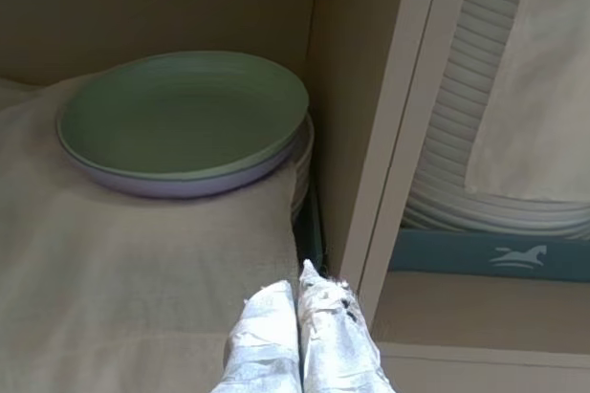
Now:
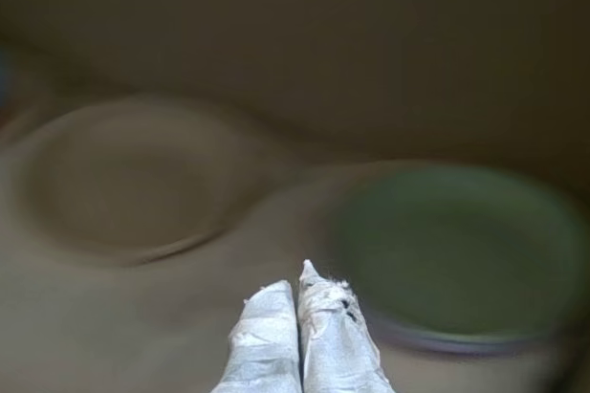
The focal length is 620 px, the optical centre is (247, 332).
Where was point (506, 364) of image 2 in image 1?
[262, 192]
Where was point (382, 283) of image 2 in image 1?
[127, 153]
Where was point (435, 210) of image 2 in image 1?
[161, 91]
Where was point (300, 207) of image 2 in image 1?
[30, 118]
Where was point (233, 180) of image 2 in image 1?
out of view
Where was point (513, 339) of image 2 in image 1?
[258, 167]
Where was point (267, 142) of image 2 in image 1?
out of view
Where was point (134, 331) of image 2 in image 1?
out of view
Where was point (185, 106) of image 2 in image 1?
out of view
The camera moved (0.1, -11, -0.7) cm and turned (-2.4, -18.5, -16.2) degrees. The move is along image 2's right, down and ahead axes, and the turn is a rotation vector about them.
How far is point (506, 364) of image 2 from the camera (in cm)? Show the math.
In image 1: (262, 192)
Lens distortion: small
With the camera's turn undone = (262, 192) rotated by (2.4, 18.5, 16.2) degrees = (517, 194)
Parallax in y = 194 − 364 = -170 px
Pixels from centre = 194 − 332 = -138 px
Depth = (focal length × move down − pixels from centre × move ahead) / parallax = (620 × (-11) − (-138) × (-0.7)) / (-170) = (-6820 − 96.6) / (-170) = -6916.6 / (-170) = 40.7 cm
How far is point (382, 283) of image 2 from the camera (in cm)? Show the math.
In image 1: (127, 153)
Lens distortion: small
With the camera's turn undone = (127, 153) rotated by (2.4, 18.5, 16.2) degrees = (386, 126)
Parallax in y = 126 − 283 = -157 px
Pixels from centre = 126 − 332 = -206 px
Depth = (focal length × move down − pixels from centre × move ahead) / parallax = (620 × (-11) − (-206) × (-0.7)) / (-157) = (-6820 − 144.2) / (-157) = -6964.2 / (-157) = 44.4 cm
